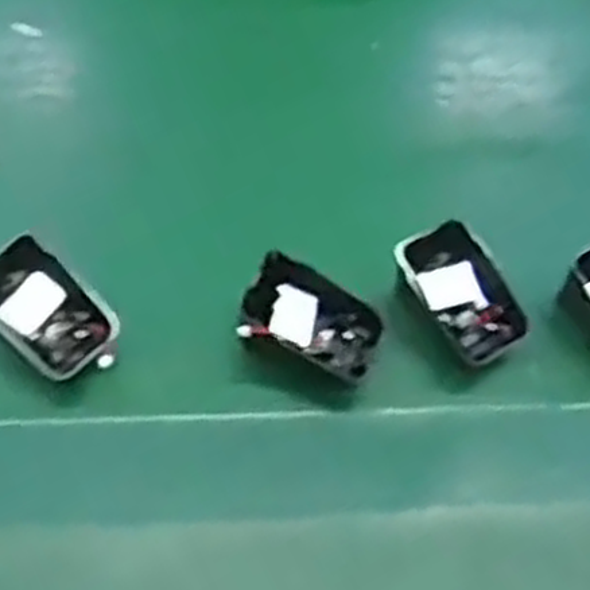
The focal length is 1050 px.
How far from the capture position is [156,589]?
536mm

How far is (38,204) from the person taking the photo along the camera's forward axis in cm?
56.6

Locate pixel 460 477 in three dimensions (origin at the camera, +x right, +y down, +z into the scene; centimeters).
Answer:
(7.8, 8.6, 52.0)

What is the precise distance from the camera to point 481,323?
53.0 centimetres

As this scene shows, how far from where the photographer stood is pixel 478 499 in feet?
1.694

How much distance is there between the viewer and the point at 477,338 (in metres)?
0.535

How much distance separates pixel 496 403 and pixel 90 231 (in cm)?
22.5

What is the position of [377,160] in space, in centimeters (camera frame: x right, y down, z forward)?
(5.2, -8.6, 66.7)

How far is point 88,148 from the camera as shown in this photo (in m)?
0.588

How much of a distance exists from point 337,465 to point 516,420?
90 mm

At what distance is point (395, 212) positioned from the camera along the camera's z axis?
0.663m

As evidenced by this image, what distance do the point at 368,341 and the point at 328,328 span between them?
0.021 meters

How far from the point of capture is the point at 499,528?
1.680 feet

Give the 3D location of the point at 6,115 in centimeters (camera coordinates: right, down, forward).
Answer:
(-17.1, -10.7, 60.5)

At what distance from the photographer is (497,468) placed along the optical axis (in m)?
0.517
